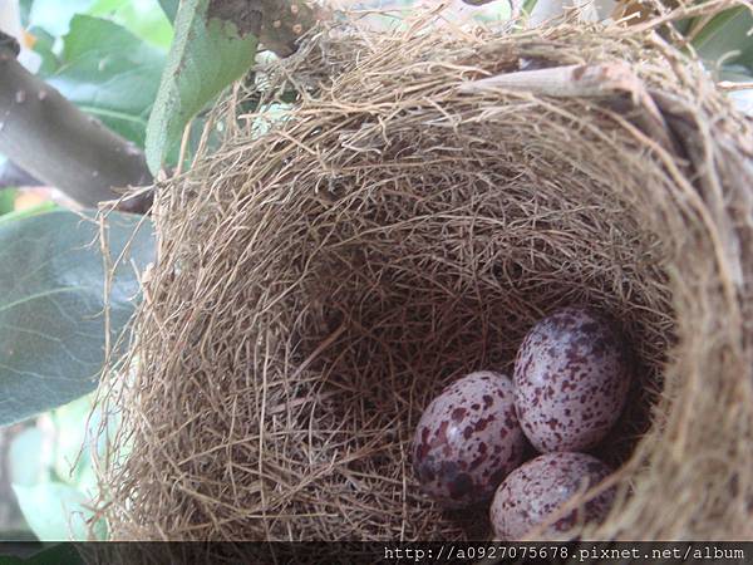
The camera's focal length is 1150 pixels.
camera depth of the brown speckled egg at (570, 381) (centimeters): 17.1
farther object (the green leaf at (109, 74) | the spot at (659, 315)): green leaf at (109, 74)
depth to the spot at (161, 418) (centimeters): 16.7
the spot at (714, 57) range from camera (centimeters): 19.0
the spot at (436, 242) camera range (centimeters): 18.7
